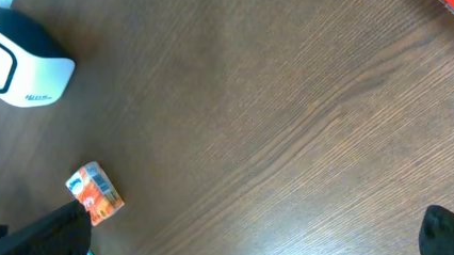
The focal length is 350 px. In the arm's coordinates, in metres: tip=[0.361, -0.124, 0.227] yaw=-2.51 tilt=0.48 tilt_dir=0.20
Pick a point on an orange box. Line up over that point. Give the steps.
Orange box: pixel (90, 186)
Spot straight below the gripper: (369, 79)
Offset right in the image ~ -0.341 m
Offset up in the image ~ -0.169 m
Image right, in the arm's axes = (cos(yaw), sin(yaw)) = (cos(-2.51), sin(-2.51)) = (-0.807, -0.590)
Image up, in the arm's axes = (-sin(yaw), cos(yaw)) = (0.590, -0.807)
Move = offset right * image right + offset up * image up = -0.341 * (-0.807, -0.590) + (-0.169) * (0.590, -0.807) = (0.175, 0.338) m
Goal = tip + move = (0.361, -0.124) + (0.175, 0.338) = (0.536, 0.214) m
Length of the move = sqrt(0.175**2 + 0.338**2) = 0.381 m
Lined up before moving (within 0.02 m)? 0.381 >= 0.02, so no
